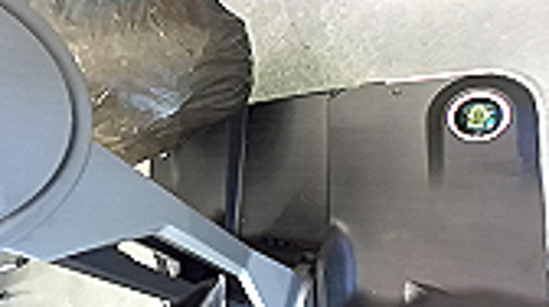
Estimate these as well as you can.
As the crow flies, the bag seen at (171, 73) to point (272, 93) is 0.424 m.
From the viewpoint, point (272, 93) is farther than the bag seen at (171, 73) by approximately 0.402 m.
From where the picture was taken, point (508, 57) is about 0.512 m away.
Point (400, 122) sits 0.360 m from the camera.
